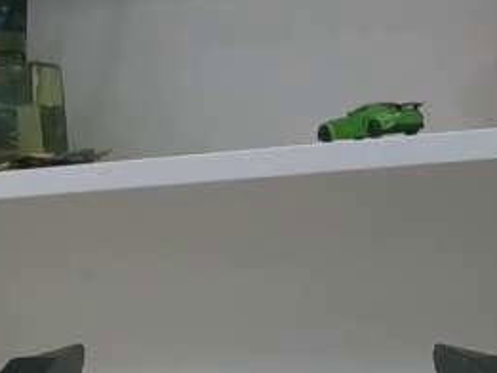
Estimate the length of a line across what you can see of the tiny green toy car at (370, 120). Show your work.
Actual size ≈ 7.3 cm
Edge pixels: (323, 125), (424, 116)
Size in the image = √((424 − 323)² + (125 − 116)²) = 101 px
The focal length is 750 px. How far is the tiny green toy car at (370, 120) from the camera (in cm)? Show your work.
Distance = focal length × actual size / size in the image = 750 × 7.3 / 101 = 54.2 cm
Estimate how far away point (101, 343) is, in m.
0.749
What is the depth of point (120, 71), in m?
0.731
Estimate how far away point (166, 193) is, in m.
0.728
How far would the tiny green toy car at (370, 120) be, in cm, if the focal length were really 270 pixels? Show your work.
Distance = focal length × actual size / size in the image = 270 × 7.3 / 101 = 19.5 cm
